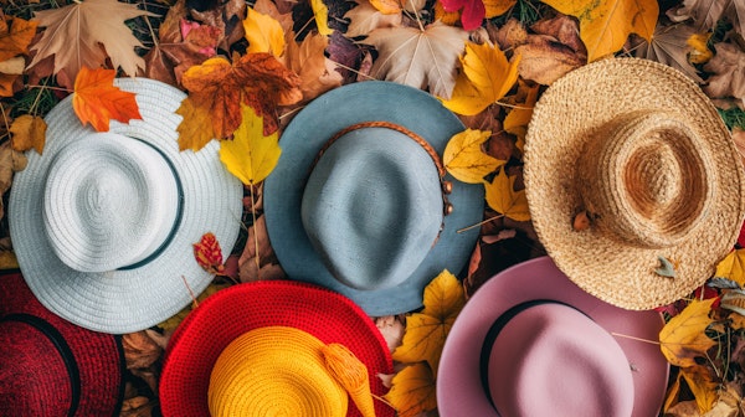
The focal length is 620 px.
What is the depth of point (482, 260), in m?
1.030
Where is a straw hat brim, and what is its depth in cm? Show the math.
Position in the image: (153, 277)
Endpoints: (68, 319), (185, 96)
Size in the image = √((185 - 68)² + (319 - 96)²) = 252 px
Real size ≈ 39.4 cm
Distance from the camera = focal length × real size / size in the image = 620 × 39.4 / 252 = 96.9 cm
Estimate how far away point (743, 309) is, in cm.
102.6
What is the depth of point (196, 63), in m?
0.986
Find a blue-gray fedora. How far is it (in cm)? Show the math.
Position in the image: (370, 195)
Endpoints: (358, 83), (385, 314)
Size in the image = √((385 - 358)² + (314 - 83)²) = 233 px
Real size ≈ 34.2 cm
Distance from the camera = focal length × real size / size in the image = 620 × 34.2 / 233 = 91.0 cm
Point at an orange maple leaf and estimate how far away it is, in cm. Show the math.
Position in the image: (236, 91)
Endpoints: (176, 111), (297, 76)
Size in the image = √((297 - 176)² + (111 - 76)²) = 126 px
Real size ≈ 19.8 cm
Distance from the camera = focal length × real size / size in the image = 620 × 19.8 / 126 = 97.4 cm
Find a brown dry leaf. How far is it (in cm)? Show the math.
Position in the image: (419, 56)
Endpoints: (363, 42), (457, 60)
Size in the image = √((457 - 363)² + (60 - 42)²) = 96 px
Real size ≈ 15.3 cm
Distance from the camera = focal length × real size / size in the image = 620 × 15.3 / 96 = 98.8 cm
